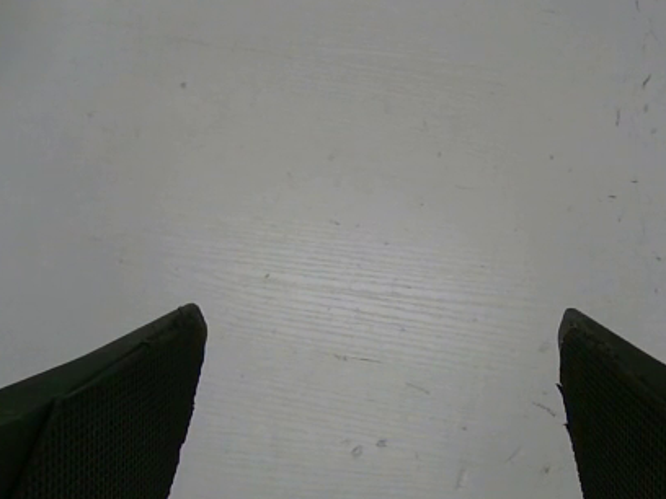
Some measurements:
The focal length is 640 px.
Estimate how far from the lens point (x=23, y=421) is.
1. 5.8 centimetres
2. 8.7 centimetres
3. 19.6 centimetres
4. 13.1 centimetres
2
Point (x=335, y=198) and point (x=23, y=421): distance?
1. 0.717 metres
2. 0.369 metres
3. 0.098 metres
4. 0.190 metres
2
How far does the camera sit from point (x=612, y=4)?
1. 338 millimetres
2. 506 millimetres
2
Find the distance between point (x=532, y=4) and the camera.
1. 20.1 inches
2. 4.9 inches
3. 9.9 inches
1
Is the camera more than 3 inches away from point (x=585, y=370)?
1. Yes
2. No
1
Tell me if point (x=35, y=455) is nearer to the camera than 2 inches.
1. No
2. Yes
1
